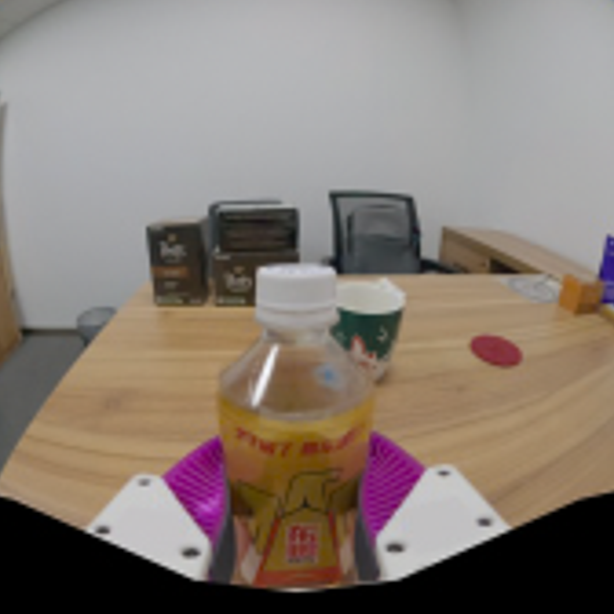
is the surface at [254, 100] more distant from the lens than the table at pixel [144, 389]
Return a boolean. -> true
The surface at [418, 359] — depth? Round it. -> 40 centimeters
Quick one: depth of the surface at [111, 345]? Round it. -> 41 centimeters
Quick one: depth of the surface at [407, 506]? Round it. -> 8 centimeters
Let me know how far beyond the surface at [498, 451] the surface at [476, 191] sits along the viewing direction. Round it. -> 150 centimeters
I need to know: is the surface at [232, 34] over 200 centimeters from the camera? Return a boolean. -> false
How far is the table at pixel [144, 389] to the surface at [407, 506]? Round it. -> 33 centimeters
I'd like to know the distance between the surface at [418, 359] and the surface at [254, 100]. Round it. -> 153 centimeters
